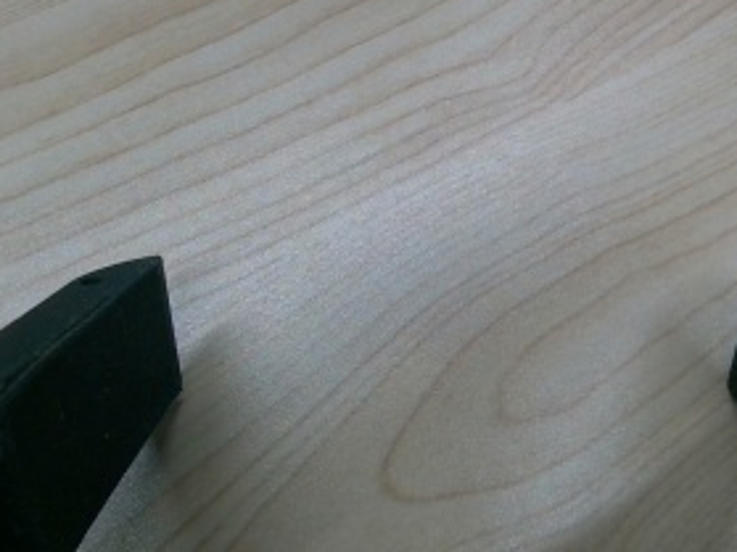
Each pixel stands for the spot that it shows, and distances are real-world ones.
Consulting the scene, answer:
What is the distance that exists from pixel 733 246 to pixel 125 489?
0.11m

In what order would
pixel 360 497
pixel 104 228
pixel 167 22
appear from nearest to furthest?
pixel 360 497 → pixel 104 228 → pixel 167 22

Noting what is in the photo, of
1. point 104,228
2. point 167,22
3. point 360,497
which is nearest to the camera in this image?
point 360,497

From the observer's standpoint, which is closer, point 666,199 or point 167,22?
point 666,199

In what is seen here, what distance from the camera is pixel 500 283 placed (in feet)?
0.34

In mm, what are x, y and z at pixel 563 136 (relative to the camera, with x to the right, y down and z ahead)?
(40, -29, 115)

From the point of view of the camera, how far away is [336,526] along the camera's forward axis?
3.47 inches

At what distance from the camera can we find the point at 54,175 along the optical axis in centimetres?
11.8

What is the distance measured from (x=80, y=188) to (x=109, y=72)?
0.03m

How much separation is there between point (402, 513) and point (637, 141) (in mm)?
85

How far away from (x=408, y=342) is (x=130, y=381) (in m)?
0.04

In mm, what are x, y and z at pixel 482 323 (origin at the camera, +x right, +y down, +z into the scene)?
(20, 8, 100)

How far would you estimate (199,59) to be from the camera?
0.420 ft

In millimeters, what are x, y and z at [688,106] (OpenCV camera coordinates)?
(67, -36, 116)

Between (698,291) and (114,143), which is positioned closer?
(698,291)

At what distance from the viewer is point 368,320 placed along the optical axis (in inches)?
3.99

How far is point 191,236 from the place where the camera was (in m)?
0.11

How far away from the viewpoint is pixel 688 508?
0.09 metres

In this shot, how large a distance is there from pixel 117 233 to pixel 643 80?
11.2 cm

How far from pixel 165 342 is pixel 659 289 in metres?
0.08

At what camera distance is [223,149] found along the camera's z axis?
11.8cm

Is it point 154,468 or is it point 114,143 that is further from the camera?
point 114,143

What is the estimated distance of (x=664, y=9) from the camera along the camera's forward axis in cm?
12.7
